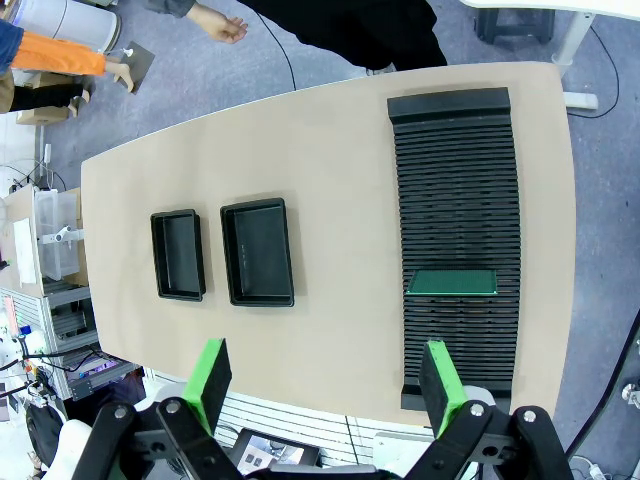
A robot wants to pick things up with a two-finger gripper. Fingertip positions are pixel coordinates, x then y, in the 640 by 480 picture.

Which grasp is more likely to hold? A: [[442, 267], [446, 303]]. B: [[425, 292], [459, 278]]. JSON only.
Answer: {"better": "A", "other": "finger_hits_object"}

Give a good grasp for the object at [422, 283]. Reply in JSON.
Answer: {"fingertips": [[434, 305], [460, 265]]}

